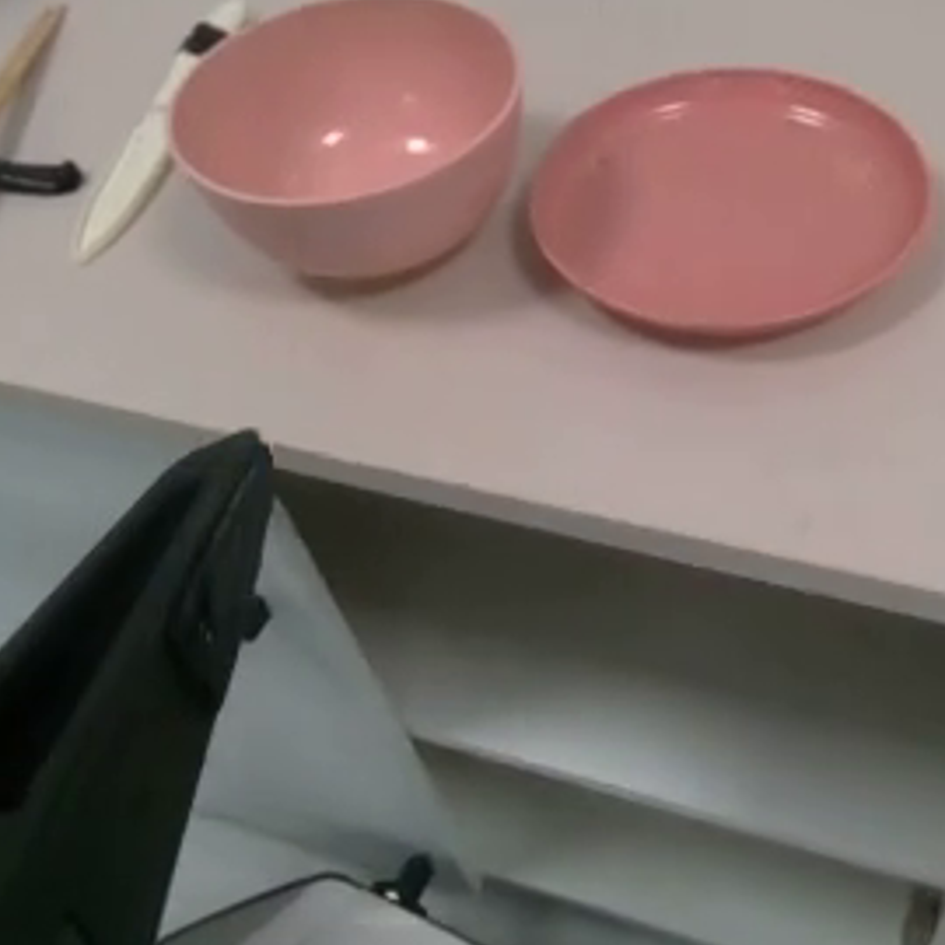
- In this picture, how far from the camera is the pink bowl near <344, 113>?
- About 51.5 cm
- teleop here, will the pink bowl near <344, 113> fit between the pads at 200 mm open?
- Yes
